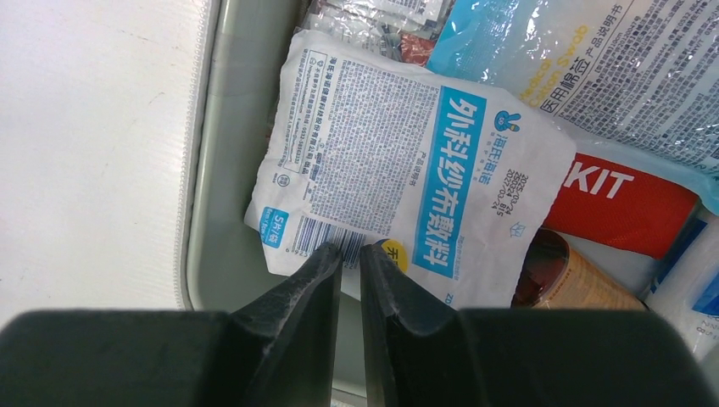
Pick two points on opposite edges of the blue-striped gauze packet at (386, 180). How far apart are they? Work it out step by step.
True size ≈ 10.9 cm
Edges: (270, 141), (536, 231)
Size in pixels = sqrt((536 - 270)^2 + (231 - 141)^2) = 281 px
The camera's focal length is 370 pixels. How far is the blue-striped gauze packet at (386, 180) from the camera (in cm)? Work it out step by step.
Depth = focal length * true size / size in pixels = 370 * 10.9 / 281 = 14.4 cm
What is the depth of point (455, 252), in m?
0.144
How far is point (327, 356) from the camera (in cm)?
11.2
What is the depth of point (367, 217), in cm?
14.4
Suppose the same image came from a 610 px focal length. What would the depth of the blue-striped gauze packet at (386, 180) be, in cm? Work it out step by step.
Depth = focal length * true size / size in pixels = 610 * 10.9 / 281 = 23.7 cm
